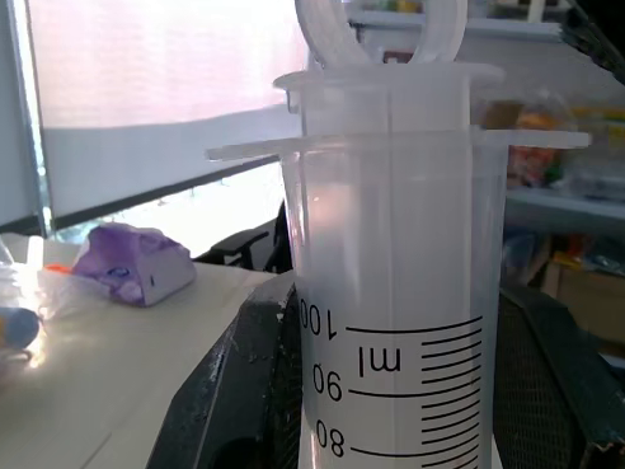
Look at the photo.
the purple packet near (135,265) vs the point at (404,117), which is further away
the purple packet near (135,265)
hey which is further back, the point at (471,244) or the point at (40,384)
the point at (40,384)
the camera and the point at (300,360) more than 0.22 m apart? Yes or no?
no
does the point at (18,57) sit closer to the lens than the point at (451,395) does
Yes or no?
no
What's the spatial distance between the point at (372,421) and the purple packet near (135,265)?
0.579 m
